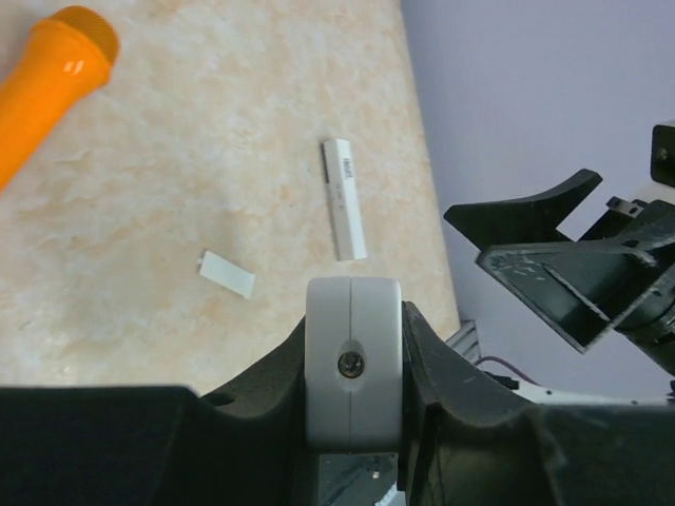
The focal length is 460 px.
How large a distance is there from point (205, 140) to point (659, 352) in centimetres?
40.6

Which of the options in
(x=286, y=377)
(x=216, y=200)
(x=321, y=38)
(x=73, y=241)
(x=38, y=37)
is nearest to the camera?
(x=286, y=377)

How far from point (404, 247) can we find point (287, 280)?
0.281m

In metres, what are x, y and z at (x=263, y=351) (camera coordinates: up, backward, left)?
(-0.097, -0.452, 0.072)

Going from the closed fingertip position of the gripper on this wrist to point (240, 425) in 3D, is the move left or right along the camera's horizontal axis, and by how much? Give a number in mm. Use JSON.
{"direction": "left", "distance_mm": 18}

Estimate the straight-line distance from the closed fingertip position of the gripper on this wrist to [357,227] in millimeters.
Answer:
429

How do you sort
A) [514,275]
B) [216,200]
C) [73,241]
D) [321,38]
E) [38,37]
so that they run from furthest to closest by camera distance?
1. [321,38]
2. [216,200]
3. [73,241]
4. [38,37]
5. [514,275]

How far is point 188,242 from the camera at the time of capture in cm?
40.0

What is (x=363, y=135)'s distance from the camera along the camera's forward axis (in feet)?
2.180

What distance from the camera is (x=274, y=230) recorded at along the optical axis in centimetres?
49.0

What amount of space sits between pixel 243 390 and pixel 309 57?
573mm

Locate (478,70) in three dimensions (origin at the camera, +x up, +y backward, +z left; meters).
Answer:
(0.344, -0.840, -0.266)

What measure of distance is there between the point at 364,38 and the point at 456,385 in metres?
0.719

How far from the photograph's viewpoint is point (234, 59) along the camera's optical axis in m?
0.475

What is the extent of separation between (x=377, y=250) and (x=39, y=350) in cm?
43.8

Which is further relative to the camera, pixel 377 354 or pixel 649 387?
pixel 649 387

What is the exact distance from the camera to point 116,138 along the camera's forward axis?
1.183 ft

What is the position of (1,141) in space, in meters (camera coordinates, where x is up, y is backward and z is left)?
(0.063, -0.267, 0.190)

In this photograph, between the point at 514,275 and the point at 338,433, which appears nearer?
the point at 338,433

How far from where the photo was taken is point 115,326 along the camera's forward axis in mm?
340

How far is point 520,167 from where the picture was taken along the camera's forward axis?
820 mm

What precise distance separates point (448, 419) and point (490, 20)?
0.914 metres

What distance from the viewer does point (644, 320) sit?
0.281 metres

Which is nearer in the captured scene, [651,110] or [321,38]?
[321,38]

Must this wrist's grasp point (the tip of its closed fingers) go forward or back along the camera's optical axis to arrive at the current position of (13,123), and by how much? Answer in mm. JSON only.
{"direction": "forward", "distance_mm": 123}

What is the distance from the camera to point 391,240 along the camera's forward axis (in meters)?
0.694

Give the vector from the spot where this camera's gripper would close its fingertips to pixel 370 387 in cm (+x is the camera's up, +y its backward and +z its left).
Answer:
(-0.8, 5.7, 0.2)
